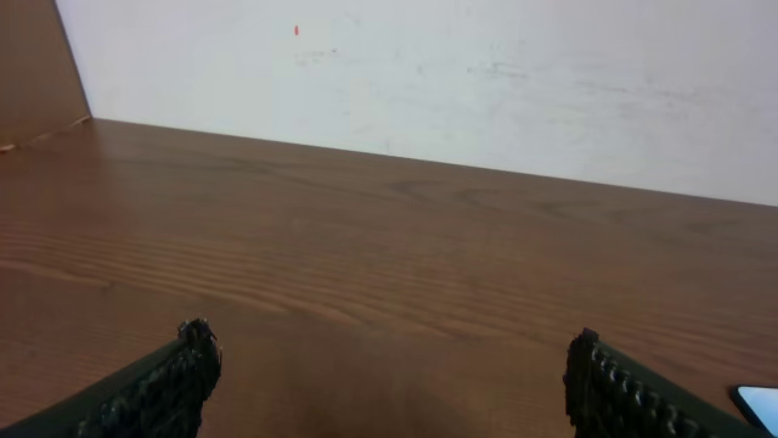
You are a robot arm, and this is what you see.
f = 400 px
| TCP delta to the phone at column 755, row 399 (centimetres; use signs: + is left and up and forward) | (-27, -17, 13) |
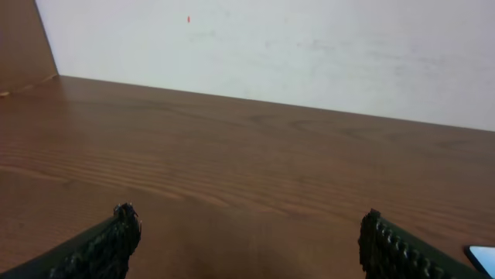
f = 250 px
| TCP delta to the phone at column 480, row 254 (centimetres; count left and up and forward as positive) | (-27, -17, 13) |
